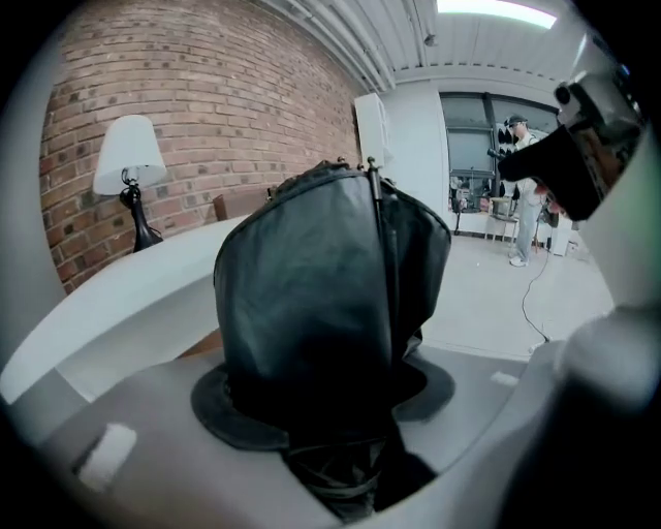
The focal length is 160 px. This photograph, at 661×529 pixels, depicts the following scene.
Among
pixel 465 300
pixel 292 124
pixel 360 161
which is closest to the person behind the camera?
pixel 292 124

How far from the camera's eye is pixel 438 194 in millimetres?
2188

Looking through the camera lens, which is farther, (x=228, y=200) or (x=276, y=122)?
(x=276, y=122)

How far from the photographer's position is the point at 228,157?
54.0cm

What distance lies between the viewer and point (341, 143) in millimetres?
1293

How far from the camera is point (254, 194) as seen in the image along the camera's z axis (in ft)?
1.847

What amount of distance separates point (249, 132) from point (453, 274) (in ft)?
6.360

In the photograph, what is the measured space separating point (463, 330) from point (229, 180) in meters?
1.474

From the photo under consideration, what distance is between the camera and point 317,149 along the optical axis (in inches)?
40.59

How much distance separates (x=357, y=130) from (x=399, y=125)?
1.131 metres

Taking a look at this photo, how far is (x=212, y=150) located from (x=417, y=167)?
281.3 centimetres

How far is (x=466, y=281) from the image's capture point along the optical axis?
1159 mm

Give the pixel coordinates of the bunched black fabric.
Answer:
(331, 301)

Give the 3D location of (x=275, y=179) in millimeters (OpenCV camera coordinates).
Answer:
(-301, -466, 779)

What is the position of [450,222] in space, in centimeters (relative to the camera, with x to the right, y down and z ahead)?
(217.8, -72.8, 234.5)

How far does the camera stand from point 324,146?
1.094 metres

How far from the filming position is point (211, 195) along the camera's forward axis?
20.45 inches

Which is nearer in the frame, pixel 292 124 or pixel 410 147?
pixel 292 124
